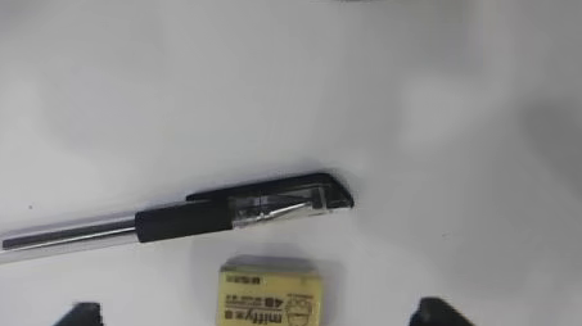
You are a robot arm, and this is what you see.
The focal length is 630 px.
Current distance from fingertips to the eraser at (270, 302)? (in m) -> Around 0.073 meters.
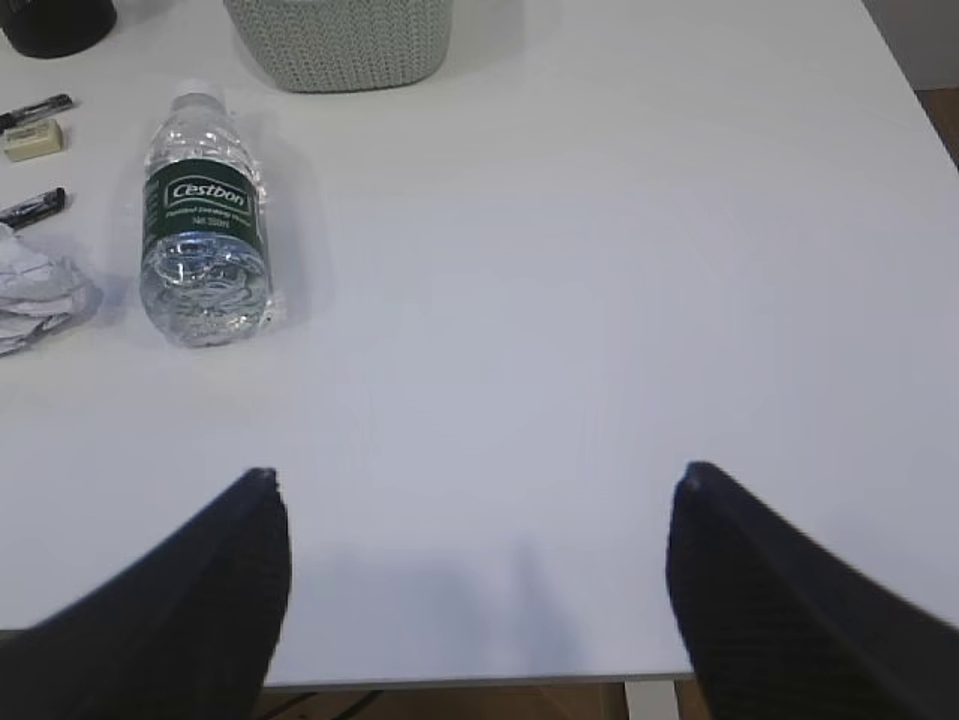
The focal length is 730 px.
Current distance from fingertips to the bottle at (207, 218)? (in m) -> Around 0.294 meters.
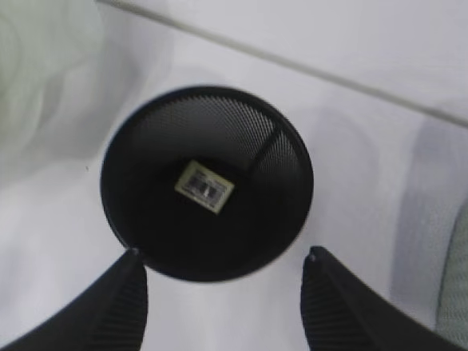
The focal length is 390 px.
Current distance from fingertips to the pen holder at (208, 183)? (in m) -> Around 0.125 meters.
